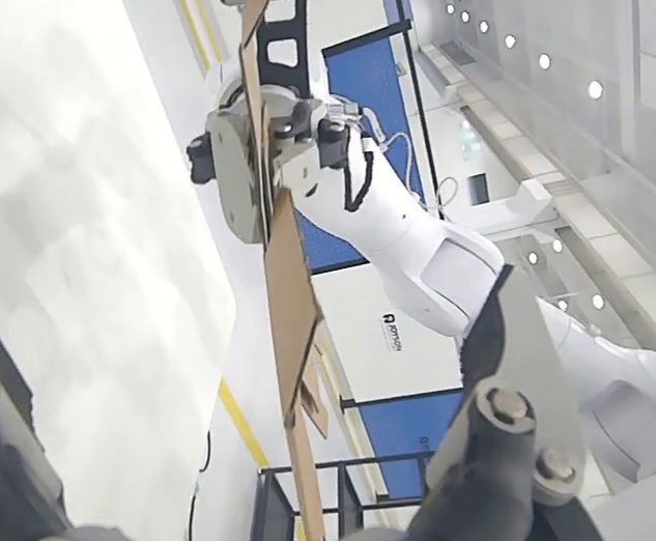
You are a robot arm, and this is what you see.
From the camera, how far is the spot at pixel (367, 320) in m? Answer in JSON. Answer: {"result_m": 3.88}
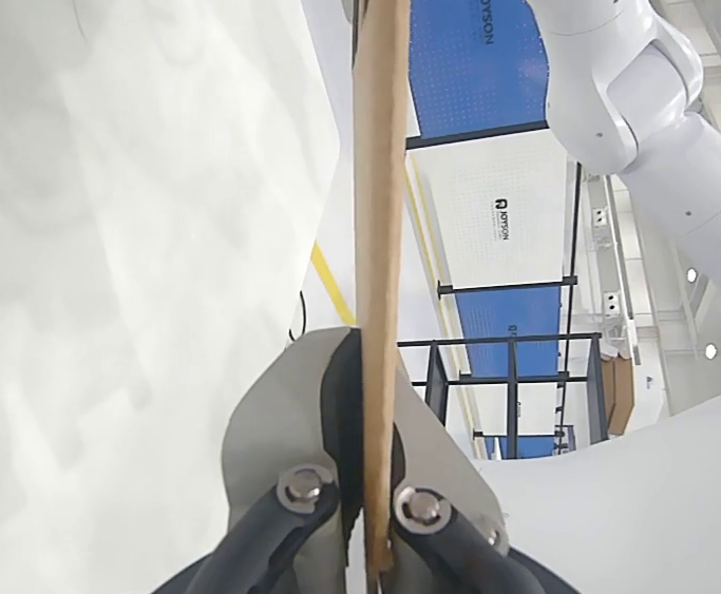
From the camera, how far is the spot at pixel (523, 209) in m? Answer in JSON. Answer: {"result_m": 3.61}
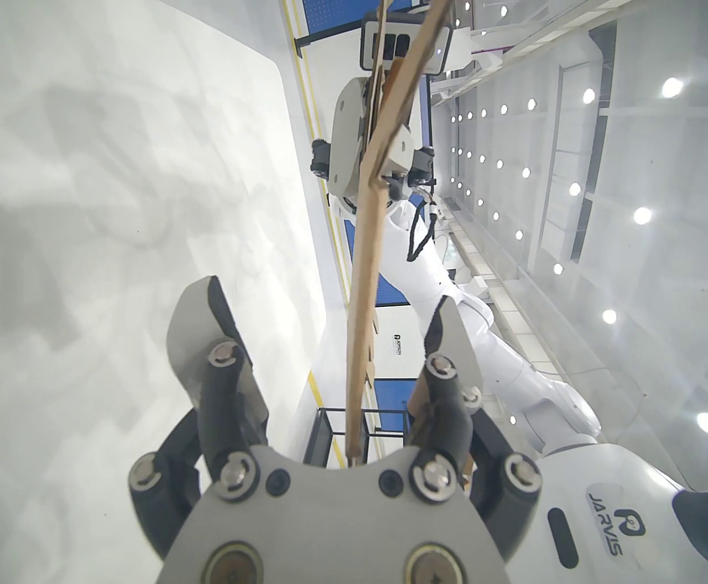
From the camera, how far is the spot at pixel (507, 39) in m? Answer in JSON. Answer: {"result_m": 3.72}
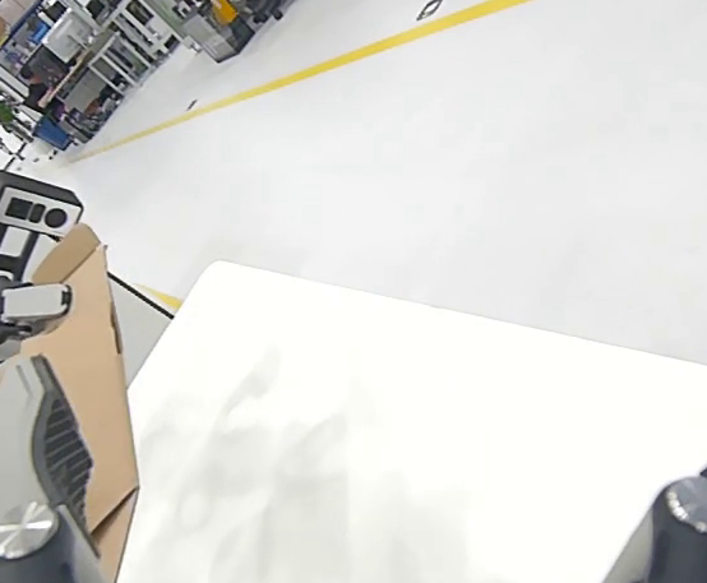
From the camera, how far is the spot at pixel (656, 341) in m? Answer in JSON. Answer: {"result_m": 1.03}
